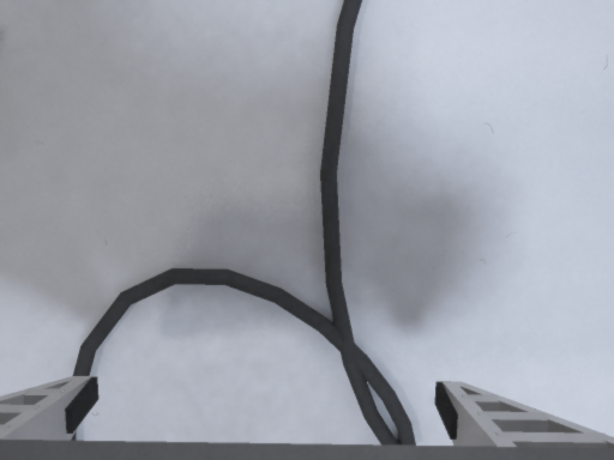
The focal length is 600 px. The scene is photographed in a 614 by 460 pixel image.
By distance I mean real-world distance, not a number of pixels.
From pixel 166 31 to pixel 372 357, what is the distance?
0.108 m

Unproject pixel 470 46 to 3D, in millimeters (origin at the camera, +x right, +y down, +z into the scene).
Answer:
(43, -49, 159)

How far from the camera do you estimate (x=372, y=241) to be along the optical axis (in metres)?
0.170

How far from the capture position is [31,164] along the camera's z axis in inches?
6.58

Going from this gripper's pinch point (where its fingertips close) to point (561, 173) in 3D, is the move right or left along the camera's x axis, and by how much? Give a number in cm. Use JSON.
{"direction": "right", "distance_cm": 8.0}

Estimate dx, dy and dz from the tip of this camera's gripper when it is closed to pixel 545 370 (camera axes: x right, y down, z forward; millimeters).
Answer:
(80, 1, 24)

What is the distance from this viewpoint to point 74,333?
17.7cm

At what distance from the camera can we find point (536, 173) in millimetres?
165

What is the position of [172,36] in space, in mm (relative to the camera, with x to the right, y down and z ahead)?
(-36, -51, 160)

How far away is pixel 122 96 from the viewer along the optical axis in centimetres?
16.3

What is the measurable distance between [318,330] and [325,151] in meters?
0.050

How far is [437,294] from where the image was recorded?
6.80 inches

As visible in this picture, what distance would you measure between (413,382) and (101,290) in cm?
9.5

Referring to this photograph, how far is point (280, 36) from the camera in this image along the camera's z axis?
159mm

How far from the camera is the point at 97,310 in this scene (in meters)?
0.175

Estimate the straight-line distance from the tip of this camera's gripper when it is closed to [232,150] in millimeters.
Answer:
65

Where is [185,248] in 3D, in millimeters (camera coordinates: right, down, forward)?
(-35, 5, 171)

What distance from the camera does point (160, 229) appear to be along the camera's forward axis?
17.0 cm

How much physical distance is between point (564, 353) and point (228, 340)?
98mm

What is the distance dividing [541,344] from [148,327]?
0.376 ft

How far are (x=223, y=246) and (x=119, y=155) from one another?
0.038 m
